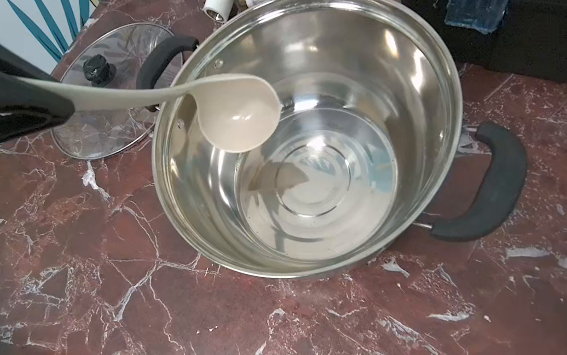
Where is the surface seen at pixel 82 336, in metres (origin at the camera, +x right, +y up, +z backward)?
(-0.242, -0.178, -0.376)

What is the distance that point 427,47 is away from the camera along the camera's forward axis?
0.925 ft

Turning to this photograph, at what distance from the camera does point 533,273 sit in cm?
29.7

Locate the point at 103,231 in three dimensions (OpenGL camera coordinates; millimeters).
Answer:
(-241, -68, -431)

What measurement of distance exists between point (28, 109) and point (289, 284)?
26.5 centimetres

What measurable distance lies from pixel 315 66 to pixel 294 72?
2.4 cm

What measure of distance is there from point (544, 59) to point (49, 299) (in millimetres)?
615

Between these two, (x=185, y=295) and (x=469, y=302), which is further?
(x=185, y=295)

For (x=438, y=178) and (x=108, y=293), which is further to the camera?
(x=108, y=293)

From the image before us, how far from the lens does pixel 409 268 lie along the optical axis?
32.3 cm

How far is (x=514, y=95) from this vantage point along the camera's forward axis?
1.214 ft

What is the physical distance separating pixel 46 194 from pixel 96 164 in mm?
90

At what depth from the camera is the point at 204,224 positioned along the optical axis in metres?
0.302

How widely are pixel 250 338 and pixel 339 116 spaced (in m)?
0.251

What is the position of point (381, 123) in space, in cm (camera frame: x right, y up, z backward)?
(10.4, 5.2, -36.9)

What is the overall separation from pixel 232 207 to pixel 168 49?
16.8 centimetres

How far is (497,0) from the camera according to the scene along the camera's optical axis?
0.306 metres

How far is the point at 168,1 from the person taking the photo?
59.6cm

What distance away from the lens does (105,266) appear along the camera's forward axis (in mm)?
408

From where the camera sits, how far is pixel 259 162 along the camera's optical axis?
0.410m

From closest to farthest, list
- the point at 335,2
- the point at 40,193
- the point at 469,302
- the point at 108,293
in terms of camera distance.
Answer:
the point at 469,302, the point at 335,2, the point at 108,293, the point at 40,193

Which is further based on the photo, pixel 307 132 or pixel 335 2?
pixel 307 132

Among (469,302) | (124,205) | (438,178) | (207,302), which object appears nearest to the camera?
(438,178)
